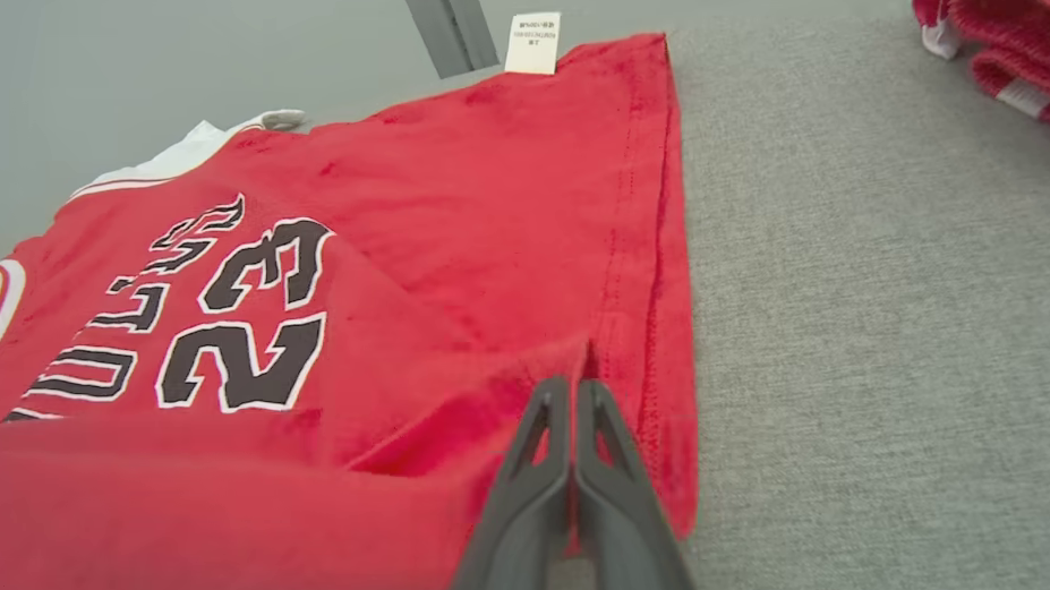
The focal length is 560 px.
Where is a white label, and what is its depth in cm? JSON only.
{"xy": [535, 26], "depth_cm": 28.5}
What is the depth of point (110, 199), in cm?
35.5
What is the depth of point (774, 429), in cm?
15.8
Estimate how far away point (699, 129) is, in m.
0.25
